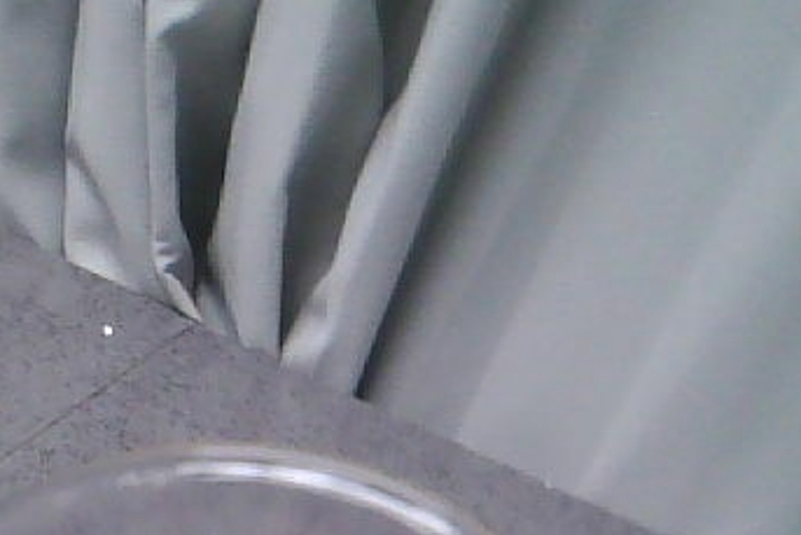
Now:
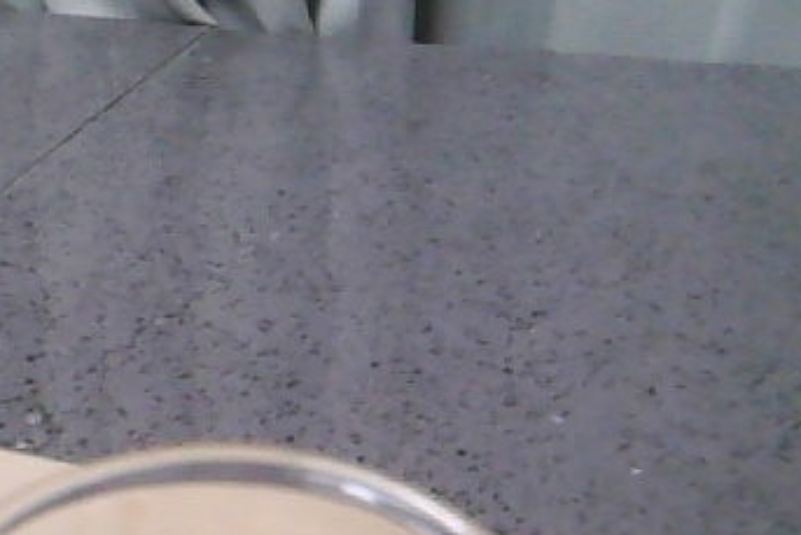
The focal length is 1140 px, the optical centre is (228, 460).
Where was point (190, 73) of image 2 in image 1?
[167, 375]
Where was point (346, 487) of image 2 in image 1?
moved
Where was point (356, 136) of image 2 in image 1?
hidden
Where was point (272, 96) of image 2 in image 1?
[228, 425]
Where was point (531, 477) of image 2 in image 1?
out of view
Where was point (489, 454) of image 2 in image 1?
out of view
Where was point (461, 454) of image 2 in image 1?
out of view
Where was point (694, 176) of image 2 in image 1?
out of view
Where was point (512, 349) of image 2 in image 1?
out of view
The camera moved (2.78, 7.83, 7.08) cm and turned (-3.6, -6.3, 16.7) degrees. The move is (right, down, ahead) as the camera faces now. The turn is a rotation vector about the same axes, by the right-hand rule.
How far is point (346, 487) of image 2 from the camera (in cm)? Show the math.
Match in image 1: it moved, so can't triangulate
Depth by eye ≈ 9.5 cm
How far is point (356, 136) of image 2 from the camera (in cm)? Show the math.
Match in image 1: hidden, so can't triangulate
Depth by eye ≈ 37.8 cm
